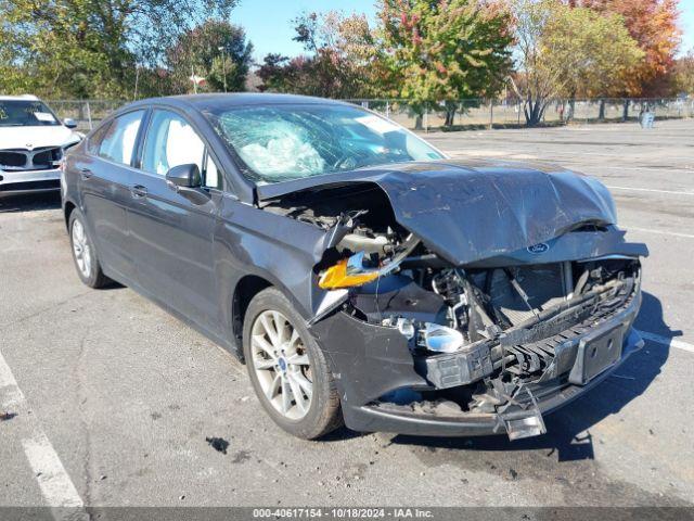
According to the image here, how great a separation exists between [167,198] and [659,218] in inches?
282

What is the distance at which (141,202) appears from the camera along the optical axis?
14.1ft

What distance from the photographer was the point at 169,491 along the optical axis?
2.82 metres

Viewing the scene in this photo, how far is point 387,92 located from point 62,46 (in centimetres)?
2592

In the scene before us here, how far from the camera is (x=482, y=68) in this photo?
37500 millimetres

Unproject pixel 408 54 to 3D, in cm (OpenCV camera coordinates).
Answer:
(359, -1202, 3569)

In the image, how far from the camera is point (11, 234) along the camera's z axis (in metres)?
8.42

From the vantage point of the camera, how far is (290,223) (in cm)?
304

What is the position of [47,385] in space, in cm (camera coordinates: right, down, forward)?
(-192, 80, 390)

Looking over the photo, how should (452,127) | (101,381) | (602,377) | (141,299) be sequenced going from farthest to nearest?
(452,127)
(141,299)
(101,381)
(602,377)

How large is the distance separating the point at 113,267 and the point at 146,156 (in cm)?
118

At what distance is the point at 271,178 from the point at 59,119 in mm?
9816

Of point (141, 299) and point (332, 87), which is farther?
point (332, 87)

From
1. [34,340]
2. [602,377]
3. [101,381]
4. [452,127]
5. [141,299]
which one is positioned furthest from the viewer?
[452,127]

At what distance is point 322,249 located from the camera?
9.13 feet

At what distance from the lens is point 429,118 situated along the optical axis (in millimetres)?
37031

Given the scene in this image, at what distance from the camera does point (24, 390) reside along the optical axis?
3850 millimetres

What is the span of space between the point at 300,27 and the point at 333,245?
4037cm

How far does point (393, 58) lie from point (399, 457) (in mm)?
36172

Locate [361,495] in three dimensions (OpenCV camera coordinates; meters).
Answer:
(0.07, 1.06, 2.75)

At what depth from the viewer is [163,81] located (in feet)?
62.0

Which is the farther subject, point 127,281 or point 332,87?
point 332,87

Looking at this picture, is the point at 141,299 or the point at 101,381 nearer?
the point at 101,381
